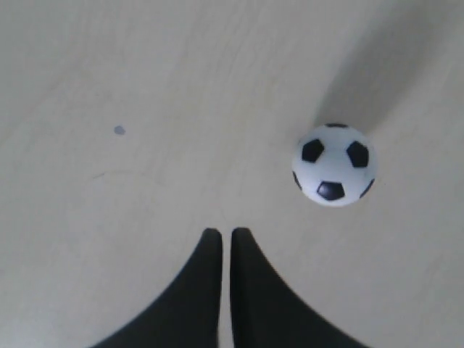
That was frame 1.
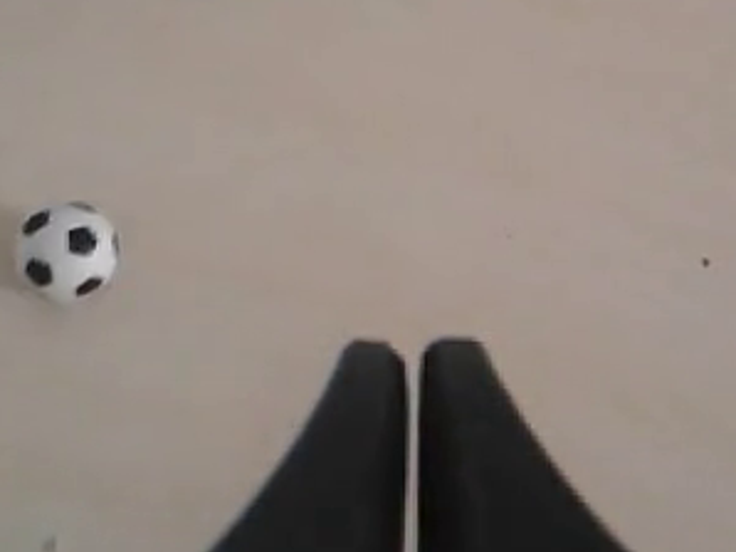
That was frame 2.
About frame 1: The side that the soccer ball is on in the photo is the right.
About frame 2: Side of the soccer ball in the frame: left.
